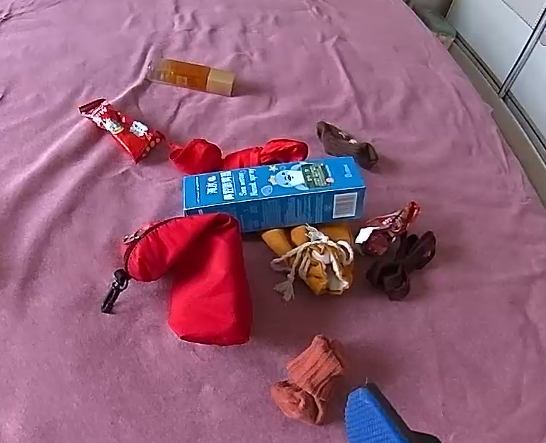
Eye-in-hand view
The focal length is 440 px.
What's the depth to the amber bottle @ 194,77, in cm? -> 57.7
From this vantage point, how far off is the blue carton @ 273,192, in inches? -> 16.2
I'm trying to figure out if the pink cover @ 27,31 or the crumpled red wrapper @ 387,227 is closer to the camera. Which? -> crumpled red wrapper
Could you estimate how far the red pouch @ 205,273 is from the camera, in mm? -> 360
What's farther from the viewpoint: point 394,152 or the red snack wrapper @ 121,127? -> point 394,152
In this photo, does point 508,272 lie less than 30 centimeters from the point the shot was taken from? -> No.
